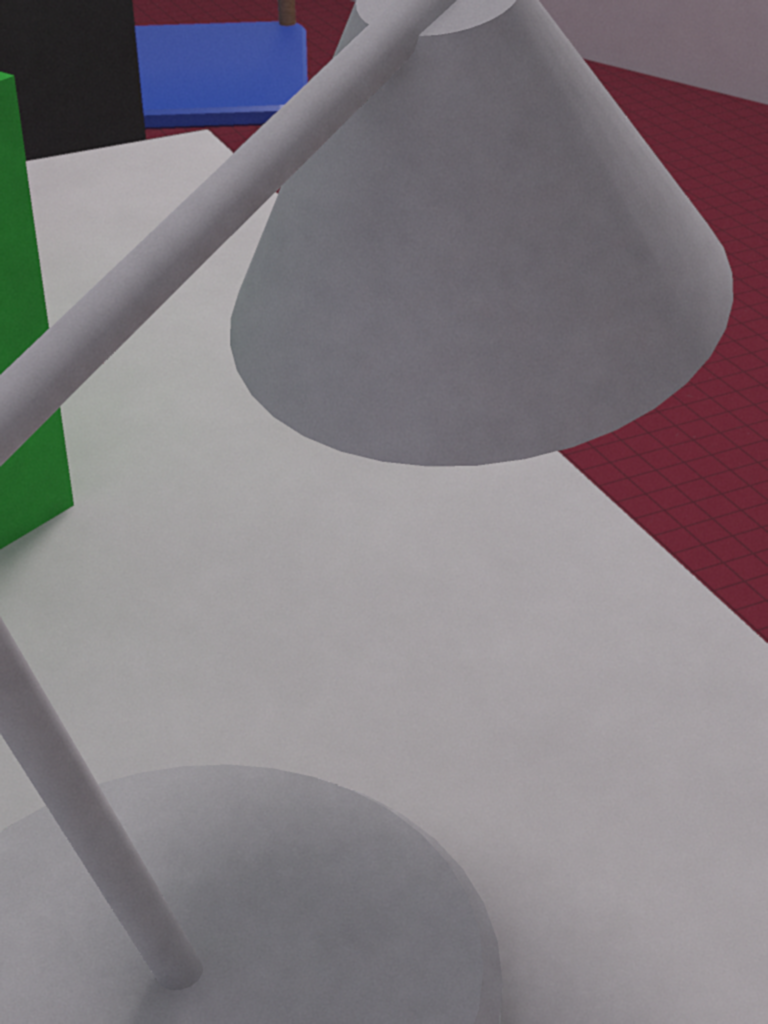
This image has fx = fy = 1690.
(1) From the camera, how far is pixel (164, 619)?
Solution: Maybe 591 mm.
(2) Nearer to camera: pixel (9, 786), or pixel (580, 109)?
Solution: The closer one is pixel (580, 109).
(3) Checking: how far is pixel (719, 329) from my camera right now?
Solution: I'd estimate 438 mm.
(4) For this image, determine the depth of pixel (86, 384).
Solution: 737 mm from the camera.
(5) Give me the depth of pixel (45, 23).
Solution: About 1099 mm from the camera.
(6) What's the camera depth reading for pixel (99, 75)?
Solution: The camera is 1131 mm from pixel (99, 75).
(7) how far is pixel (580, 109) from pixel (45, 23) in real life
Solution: I'd say 773 mm.
